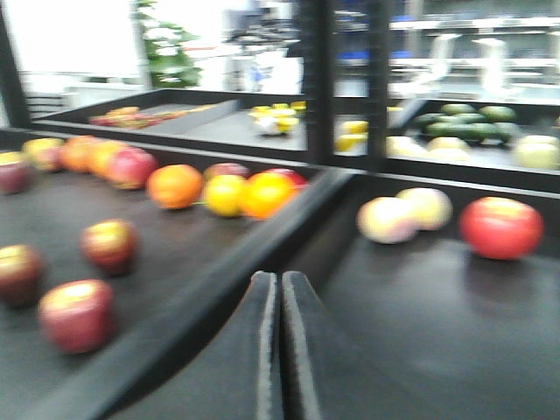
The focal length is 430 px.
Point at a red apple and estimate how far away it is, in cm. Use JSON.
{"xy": [76, 317], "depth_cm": 47.5}
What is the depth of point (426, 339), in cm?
50.9
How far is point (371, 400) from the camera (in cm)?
6.3
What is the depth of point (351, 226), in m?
0.774
